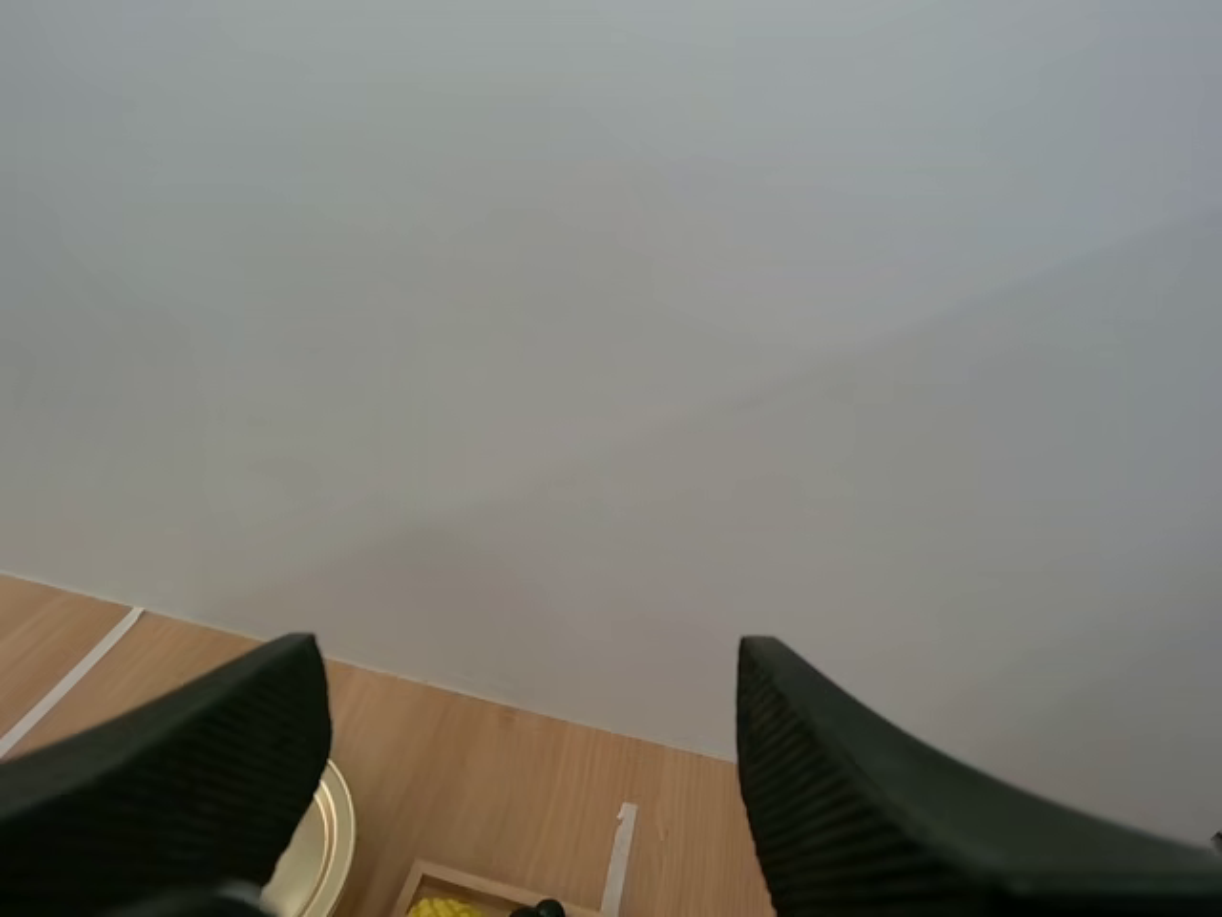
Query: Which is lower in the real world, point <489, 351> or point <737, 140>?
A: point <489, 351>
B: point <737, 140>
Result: A
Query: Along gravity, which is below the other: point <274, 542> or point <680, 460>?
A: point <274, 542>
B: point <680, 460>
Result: A
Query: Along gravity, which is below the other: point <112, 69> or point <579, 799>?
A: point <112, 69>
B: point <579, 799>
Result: B
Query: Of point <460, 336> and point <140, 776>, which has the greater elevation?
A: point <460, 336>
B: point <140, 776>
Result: B
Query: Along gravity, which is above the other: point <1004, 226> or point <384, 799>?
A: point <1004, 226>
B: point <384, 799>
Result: A
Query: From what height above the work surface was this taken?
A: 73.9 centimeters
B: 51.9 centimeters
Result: B
